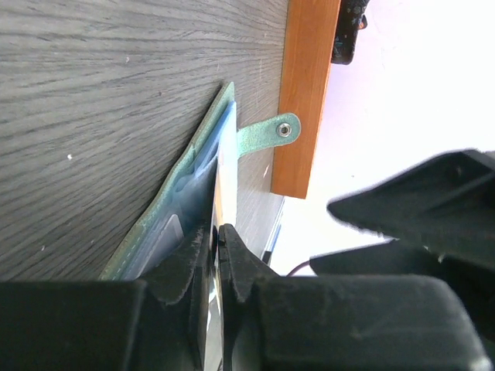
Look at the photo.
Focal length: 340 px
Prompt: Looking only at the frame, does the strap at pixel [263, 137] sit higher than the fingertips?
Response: Yes.

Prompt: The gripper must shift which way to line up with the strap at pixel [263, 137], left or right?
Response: Easy: right.

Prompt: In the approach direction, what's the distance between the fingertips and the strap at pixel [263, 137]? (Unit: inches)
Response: 3.0 in forward.

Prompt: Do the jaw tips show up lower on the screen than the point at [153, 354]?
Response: No.

